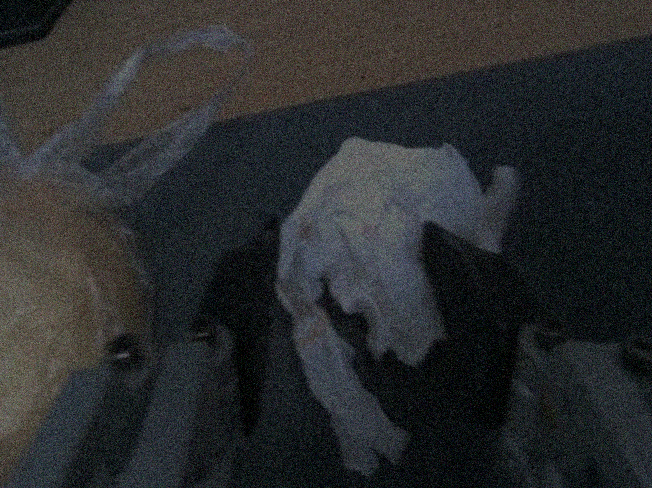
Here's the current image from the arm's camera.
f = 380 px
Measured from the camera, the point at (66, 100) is 25.4 centimeters away.
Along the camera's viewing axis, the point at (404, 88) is 19.2 centimeters out.
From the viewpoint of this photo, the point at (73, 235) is 12.1 centimeters away.
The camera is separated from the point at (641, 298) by 11.7 centimeters.
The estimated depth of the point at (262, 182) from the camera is 17.4 centimeters.
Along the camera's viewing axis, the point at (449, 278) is 10.8 centimeters out.
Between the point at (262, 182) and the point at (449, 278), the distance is 9.7 centimeters.
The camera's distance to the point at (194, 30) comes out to 27.0 centimeters.
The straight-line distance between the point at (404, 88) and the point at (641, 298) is 11.9 centimeters.
